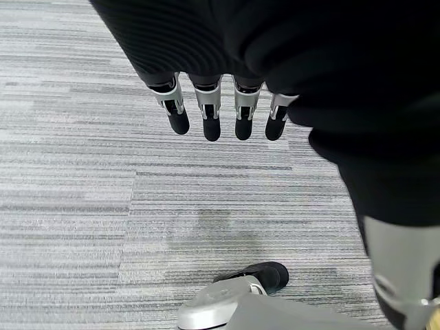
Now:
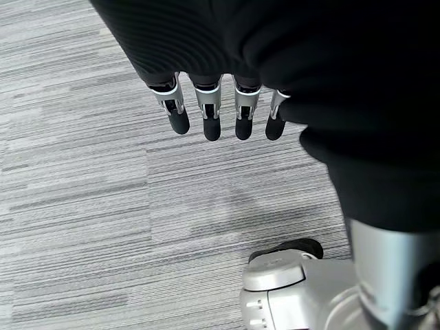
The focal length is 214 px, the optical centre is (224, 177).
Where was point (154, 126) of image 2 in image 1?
[151, 148]
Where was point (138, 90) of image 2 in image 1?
[143, 107]
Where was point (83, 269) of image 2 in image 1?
[30, 299]
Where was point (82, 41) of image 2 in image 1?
[97, 45]
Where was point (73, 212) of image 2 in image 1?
[36, 226]
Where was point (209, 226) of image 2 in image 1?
[187, 272]
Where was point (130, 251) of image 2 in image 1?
[90, 288]
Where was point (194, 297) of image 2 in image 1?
out of view
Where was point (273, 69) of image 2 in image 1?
on the gripper
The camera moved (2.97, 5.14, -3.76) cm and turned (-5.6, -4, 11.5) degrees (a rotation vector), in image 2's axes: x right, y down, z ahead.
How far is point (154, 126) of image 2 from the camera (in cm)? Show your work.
In image 1: (151, 148)
Lens distortion: small
Without the rotation = (151, 148) rotated by (5.6, 4, -11.5) degrees = (160, 141)
Parallax in y = 141 − 126 = 15 px
Pixels from centre = 141 − 177 = -36 px
Depth = (focal length × move down − pixels from centre × move ahead) ÷ parallax = (214 × 5.14 − (-36) × (-3.76)) ÷ 15 = (1099.96 − 135.36) ÷ 15 = 964.6 ÷ 15 = 64.3 cm
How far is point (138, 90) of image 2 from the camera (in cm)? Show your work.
In image 1: (143, 107)
Lens distortion: small
Without the rotation = (143, 107) rotated by (5.6, 4, -11.5) degrees = (143, 102)
Parallax in y = 102 − 90 = 12 px
Pixels from centre = 102 − 177 = -75 px
Depth = (focal length × move down − pixels from centre × move ahead) ÷ parallax = (214 × 5.14 − (-75) × (-3.76)) ÷ 12 = (1099.96 − 282) ÷ 12 = 817.96 ÷ 12 = 68.2 cm
